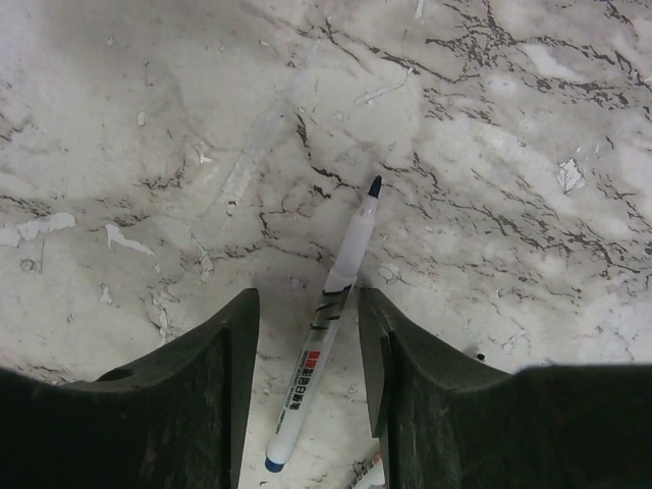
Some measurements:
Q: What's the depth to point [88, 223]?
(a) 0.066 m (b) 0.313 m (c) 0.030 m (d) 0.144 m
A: (d)
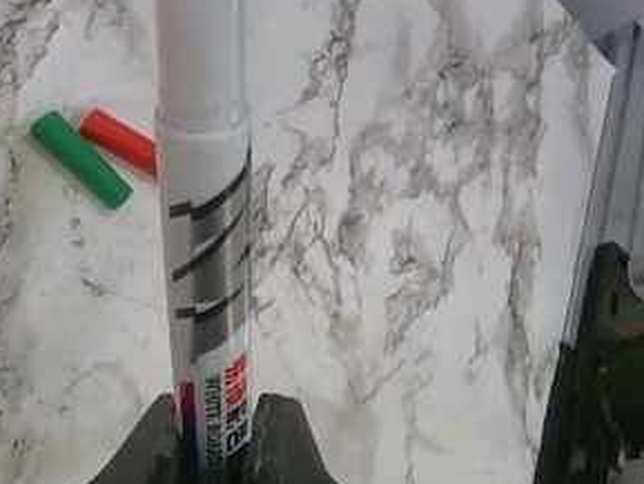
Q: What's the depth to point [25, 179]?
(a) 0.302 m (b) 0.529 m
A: (a)
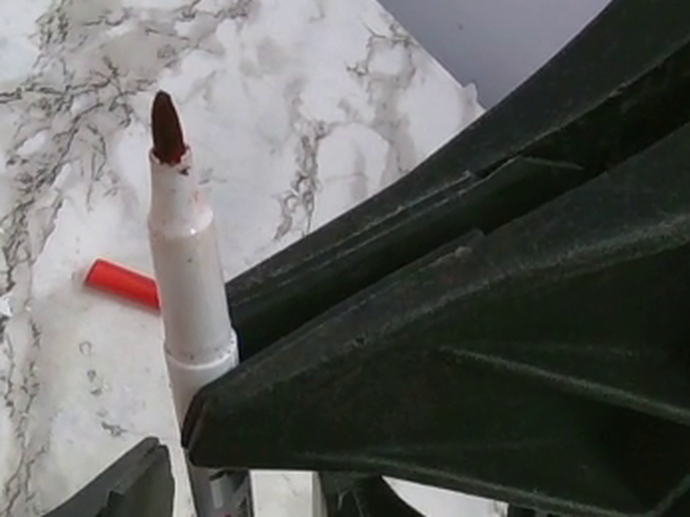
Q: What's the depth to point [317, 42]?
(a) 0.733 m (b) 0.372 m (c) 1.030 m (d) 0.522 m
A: (d)
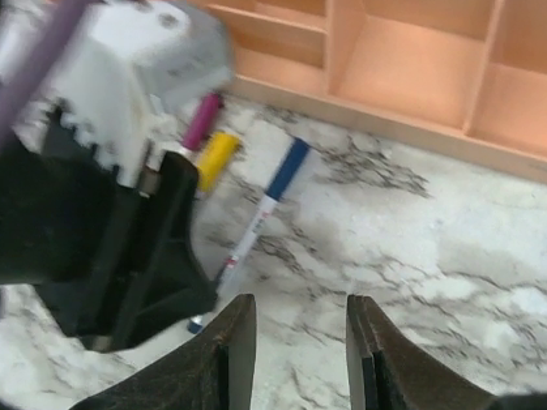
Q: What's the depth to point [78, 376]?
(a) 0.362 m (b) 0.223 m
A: (a)
